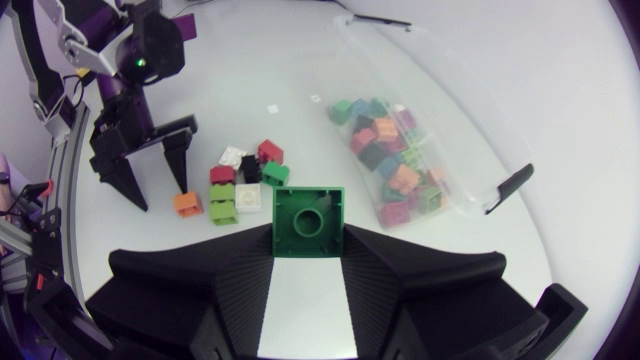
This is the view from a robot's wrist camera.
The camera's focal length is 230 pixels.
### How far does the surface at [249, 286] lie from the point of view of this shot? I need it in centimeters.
6.2 cm

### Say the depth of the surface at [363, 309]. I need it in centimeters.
6.3 cm

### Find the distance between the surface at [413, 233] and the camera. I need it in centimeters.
30.0 cm

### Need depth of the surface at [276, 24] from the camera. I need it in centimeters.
57.4 cm

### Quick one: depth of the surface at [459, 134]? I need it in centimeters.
29.2 cm

